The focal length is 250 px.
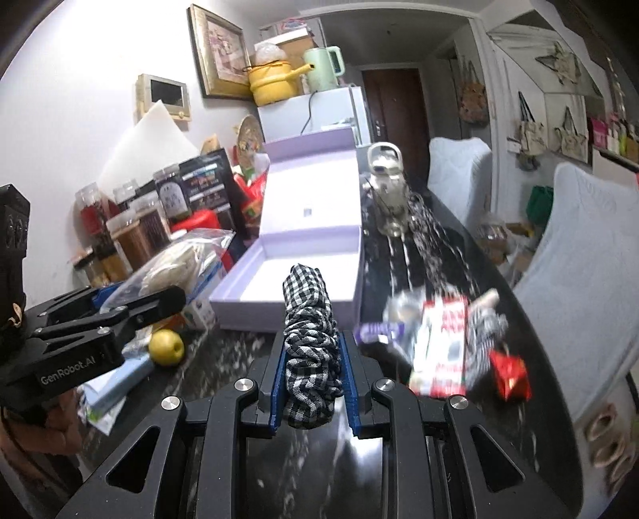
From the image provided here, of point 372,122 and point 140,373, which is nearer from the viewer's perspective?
point 140,373

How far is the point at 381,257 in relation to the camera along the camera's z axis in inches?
18.84

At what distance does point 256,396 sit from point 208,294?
1.190ft

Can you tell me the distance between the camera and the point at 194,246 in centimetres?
15.4

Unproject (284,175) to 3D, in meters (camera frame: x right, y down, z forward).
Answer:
(-0.073, -0.237, 0.566)

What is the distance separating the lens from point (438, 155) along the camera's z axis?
78.5 centimetres

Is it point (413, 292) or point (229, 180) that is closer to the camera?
point (413, 292)

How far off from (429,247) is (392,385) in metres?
0.46

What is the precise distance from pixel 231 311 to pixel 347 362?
0.987 ft

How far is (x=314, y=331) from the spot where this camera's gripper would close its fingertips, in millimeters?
25

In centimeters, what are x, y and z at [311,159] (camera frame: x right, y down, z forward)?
(-0.8, -27.4, 55.8)

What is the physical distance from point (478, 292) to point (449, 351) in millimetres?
183

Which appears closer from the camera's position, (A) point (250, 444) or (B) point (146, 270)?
(B) point (146, 270)

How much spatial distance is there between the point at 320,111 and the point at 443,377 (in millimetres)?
1164

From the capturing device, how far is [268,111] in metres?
1.01

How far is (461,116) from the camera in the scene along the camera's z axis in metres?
1.70

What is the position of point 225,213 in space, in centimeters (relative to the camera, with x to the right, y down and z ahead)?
(-21.0, -13.8, 54.3)

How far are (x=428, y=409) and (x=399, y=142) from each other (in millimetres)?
4165

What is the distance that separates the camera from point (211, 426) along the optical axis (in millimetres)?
55

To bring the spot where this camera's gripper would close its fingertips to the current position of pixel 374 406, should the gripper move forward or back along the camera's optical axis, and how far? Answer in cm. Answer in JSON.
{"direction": "back", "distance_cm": 6.0}

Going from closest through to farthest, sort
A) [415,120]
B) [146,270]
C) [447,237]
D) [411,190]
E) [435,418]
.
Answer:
[435,418] < [146,270] < [447,237] < [411,190] < [415,120]

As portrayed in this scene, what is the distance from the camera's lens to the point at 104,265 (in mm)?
366

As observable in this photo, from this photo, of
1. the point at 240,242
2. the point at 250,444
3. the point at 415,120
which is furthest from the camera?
the point at 415,120

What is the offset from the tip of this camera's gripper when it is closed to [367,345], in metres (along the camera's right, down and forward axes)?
(0.056, 0.042, 0.123)

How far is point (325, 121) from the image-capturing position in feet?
3.29

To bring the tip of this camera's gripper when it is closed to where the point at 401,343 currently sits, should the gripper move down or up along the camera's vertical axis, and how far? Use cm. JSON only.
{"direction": "down", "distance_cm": 3.7}

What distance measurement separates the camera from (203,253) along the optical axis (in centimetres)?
15.5
